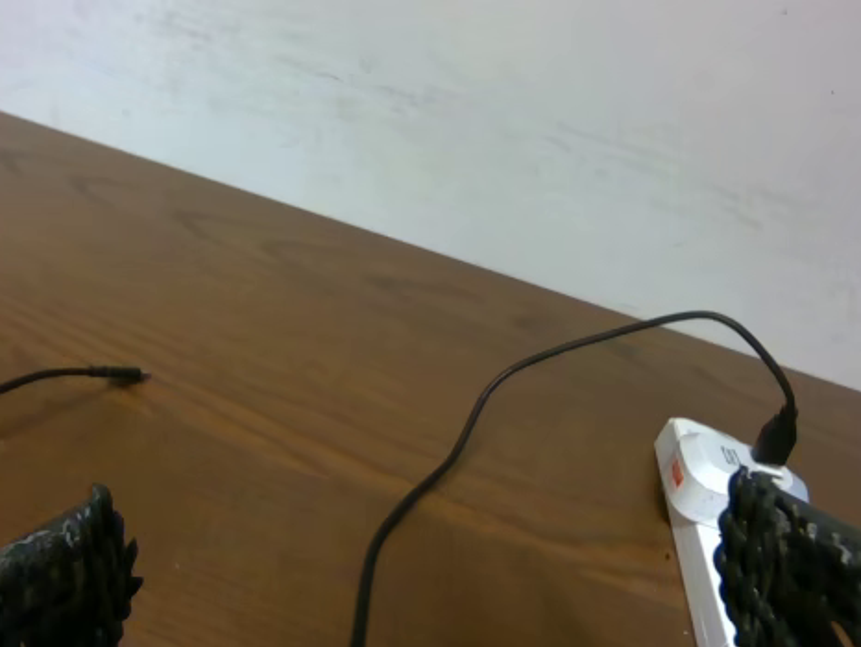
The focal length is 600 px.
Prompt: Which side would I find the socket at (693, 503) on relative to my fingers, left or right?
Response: Right, as far as I can tell.

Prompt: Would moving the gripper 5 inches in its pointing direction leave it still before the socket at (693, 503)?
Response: Yes

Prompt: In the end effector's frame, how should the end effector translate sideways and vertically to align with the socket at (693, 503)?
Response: You'd move 6.1 inches right and 6.1 inches down.

